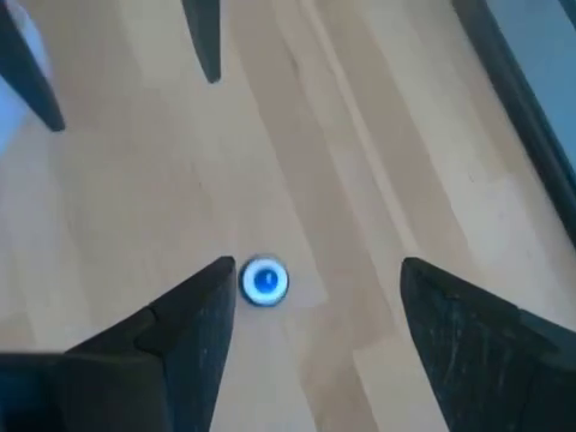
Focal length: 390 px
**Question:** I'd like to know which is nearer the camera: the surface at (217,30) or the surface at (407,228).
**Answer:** The surface at (217,30).

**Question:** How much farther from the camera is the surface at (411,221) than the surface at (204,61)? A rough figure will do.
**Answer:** Around 22 centimeters.

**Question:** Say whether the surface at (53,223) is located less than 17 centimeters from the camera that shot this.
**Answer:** No.

